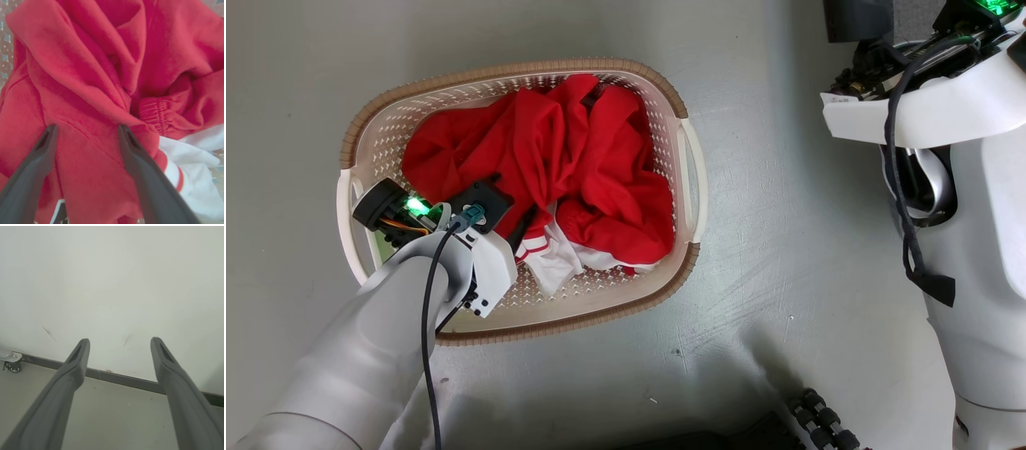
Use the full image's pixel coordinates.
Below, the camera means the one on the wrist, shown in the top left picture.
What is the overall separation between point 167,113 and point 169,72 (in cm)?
3.0

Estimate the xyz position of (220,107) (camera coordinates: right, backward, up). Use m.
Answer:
(0.076, -0.115, 0.003)

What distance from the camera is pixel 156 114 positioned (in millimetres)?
120

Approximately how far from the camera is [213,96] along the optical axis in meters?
0.11

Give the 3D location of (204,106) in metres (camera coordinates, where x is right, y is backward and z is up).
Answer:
(0.067, -0.119, 0.004)

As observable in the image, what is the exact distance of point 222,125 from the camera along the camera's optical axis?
0.405ft

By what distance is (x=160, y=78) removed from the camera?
121mm

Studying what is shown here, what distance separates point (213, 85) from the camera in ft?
0.37

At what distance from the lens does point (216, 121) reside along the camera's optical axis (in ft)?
0.39

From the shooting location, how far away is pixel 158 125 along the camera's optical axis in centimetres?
12.1

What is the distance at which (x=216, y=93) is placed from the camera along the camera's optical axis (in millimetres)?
113

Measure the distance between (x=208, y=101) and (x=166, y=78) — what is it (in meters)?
0.03

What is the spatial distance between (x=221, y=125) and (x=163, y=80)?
55mm

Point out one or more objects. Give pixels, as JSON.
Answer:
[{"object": "clothing", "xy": [91, 78]}]
